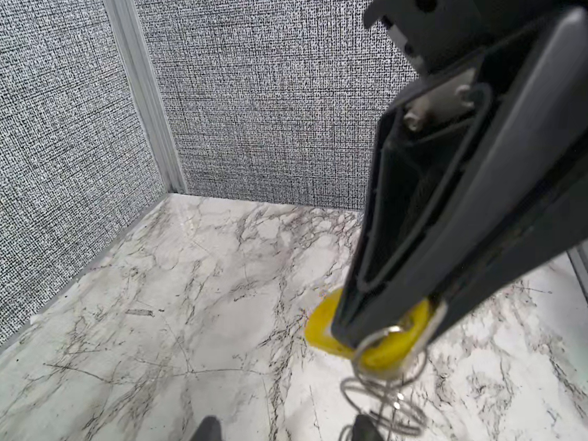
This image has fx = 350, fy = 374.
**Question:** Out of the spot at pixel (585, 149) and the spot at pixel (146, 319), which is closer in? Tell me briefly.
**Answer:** The nearer one is the spot at pixel (585, 149).

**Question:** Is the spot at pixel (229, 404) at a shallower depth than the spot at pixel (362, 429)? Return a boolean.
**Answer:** false

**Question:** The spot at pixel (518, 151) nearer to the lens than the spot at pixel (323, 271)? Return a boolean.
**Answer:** true

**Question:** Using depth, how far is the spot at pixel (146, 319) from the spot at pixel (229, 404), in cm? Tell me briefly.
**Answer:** Close to 17.8 centimeters.

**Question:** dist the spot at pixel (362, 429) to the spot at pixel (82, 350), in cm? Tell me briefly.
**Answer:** Estimated: 47.1 centimeters.

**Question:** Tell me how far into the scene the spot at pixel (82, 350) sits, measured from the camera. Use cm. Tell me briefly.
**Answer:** I'd estimate 43.8 centimeters.

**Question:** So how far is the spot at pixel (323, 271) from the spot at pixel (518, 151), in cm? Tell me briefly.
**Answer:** Straight line: 44.6 centimeters.

